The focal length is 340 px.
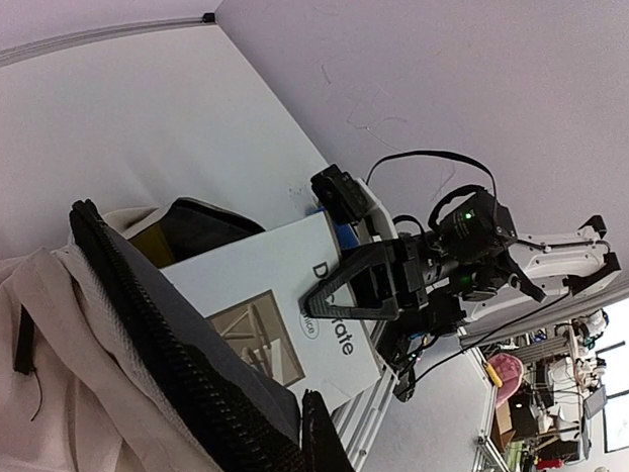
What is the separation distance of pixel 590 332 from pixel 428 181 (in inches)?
71.29

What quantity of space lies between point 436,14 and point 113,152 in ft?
1.912

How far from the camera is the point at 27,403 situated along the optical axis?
168 mm

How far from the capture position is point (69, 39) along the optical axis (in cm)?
38.8

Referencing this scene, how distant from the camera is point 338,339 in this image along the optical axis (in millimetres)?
275

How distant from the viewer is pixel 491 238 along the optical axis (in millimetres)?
286

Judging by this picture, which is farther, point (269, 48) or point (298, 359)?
point (269, 48)

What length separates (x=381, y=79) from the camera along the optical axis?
62.3cm

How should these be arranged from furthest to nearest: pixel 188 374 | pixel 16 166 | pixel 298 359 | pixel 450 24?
pixel 450 24, pixel 16 166, pixel 298 359, pixel 188 374

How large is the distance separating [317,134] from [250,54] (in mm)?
246

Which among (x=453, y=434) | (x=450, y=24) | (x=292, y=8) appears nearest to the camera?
(x=450, y=24)

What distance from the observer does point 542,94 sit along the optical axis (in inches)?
19.73

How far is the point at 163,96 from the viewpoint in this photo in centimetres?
48.6

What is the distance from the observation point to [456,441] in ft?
2.236

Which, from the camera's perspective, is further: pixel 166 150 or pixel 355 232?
pixel 166 150

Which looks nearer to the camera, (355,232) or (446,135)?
(355,232)

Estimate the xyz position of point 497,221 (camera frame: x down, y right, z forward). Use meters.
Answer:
(-0.012, 0.169, 0.288)

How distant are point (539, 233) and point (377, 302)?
0.560 meters

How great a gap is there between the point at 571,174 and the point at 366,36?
0.489 m

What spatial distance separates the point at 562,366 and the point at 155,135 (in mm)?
3615

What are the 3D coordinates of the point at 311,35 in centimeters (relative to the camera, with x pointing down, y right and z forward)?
(-41.2, -0.3, 62.8)

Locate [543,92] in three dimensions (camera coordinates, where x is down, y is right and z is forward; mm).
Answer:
(-259, 423, 499)

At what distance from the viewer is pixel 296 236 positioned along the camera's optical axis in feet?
0.872
